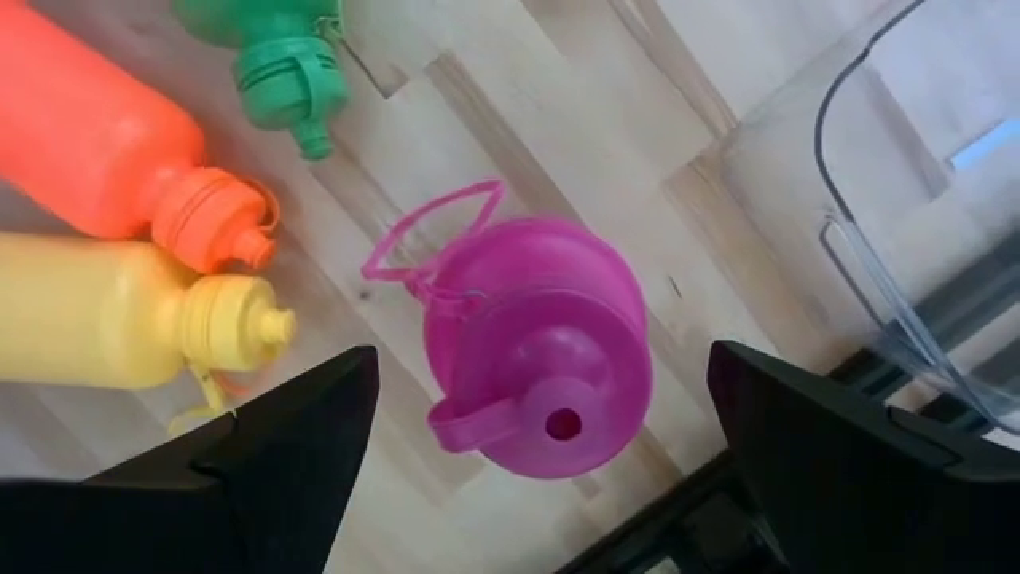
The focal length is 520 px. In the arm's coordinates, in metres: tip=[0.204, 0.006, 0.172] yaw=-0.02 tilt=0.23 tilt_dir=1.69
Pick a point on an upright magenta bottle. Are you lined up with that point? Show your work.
Upright magenta bottle: pixel (542, 359)
Spot straight below the gripper: (558, 375)
Offset right in the image: about -0.003 m
Offset up in the image: about 0.003 m
Image right, in the arm's axes = (cos(yaw), sin(yaw)) = (cos(-0.02), sin(-0.02)) = (1.000, -0.020)
Image up, in the arm's axes = (-sin(yaw), cos(yaw)) = (0.020, 1.000)
Move = offset right * image right + offset up * image up = -0.003 * (1.000, -0.020) + 0.003 * (0.020, 1.000) = (-0.003, 0.003) m
Goal = tip + move = (0.204, 0.006) + (-0.003, 0.003) = (0.201, 0.009) m
Length of the move = sqrt((-0.003)^2 + 0.003^2) = 0.004 m
Lined up (within 0.02 m)? 0.004 < 0.02, so yes
